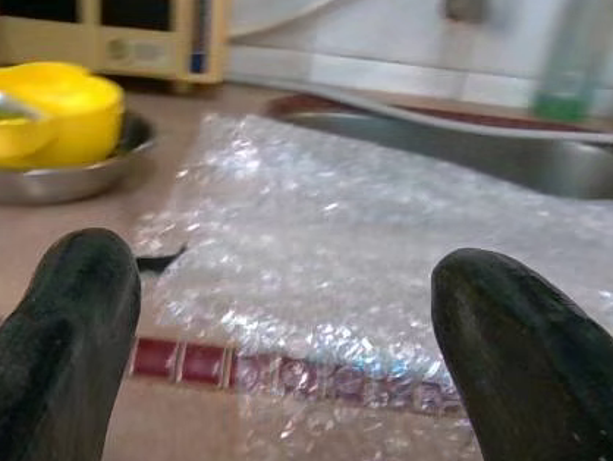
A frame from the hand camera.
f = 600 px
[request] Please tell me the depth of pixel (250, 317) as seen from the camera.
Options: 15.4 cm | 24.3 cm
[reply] 24.3 cm
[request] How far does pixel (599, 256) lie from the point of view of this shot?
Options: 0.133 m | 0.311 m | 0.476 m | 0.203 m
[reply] 0.311 m
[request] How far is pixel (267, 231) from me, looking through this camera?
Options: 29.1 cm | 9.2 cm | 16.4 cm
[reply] 29.1 cm
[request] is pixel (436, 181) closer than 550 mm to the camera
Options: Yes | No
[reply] Yes
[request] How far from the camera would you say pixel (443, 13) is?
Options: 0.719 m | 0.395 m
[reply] 0.719 m
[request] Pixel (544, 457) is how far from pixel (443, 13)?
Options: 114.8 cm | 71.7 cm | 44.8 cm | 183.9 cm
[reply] 71.7 cm
